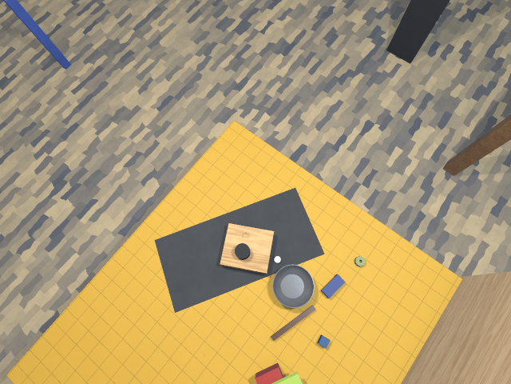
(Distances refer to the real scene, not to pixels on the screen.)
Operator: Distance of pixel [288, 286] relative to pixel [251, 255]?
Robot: 15.8 cm
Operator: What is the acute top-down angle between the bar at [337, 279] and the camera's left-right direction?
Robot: 43 degrees
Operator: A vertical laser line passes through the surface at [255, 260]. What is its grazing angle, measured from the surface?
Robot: 90 degrees
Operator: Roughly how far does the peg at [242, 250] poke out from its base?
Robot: 3.5 cm
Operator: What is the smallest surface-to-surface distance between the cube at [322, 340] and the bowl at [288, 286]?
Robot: 10.7 cm
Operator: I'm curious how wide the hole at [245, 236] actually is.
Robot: 2.5 cm
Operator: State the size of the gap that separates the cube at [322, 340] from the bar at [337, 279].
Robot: 11.3 cm
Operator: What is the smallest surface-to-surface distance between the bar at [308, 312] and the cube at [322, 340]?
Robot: 7.0 cm
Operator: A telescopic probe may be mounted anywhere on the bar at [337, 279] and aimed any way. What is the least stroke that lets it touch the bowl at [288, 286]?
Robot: 3.4 cm
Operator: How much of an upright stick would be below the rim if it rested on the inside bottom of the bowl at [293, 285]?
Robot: 4.4 cm
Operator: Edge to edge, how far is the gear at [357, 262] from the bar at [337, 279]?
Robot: 7.0 cm
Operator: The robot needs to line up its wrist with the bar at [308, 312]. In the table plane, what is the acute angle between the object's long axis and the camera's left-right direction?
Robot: 34 degrees
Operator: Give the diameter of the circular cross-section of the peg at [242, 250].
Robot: 4.9 cm
